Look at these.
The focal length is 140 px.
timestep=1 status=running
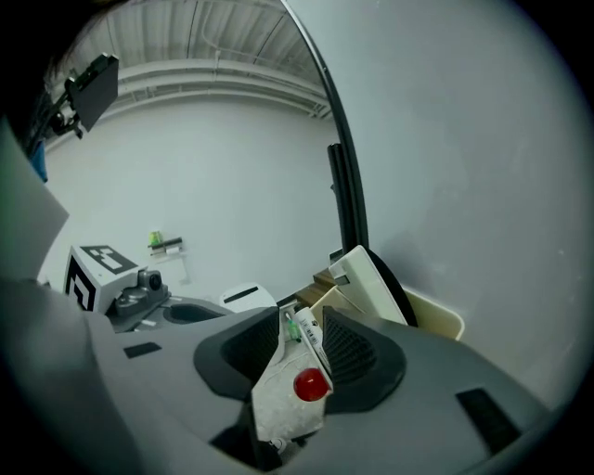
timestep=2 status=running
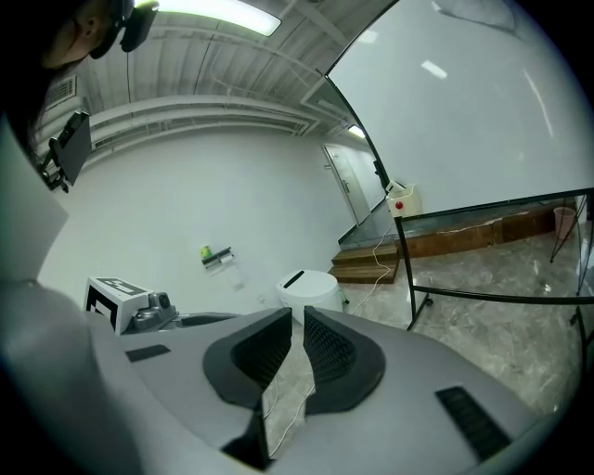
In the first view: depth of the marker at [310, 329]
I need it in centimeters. Depth: 11.9 cm.
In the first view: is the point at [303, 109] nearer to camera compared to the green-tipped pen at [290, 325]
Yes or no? no
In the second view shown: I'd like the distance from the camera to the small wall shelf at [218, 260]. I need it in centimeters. The camera is 117.5 cm from the small wall shelf at [218, 260].
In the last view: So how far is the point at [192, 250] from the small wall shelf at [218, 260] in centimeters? They're about 25.1 cm apart.
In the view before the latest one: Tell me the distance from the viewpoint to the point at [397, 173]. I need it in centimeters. 9.9 cm from the camera.
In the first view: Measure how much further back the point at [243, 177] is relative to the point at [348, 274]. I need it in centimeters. Around 116.6 cm, I think.
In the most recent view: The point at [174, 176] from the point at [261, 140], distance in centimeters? Estimated: 130.1 cm.
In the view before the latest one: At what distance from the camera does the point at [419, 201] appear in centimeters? 8.7 cm from the camera.
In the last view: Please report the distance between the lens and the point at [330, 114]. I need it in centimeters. 206.0 cm or so.
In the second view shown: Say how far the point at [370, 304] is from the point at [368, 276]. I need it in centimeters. Around 38.8 cm, point to point.
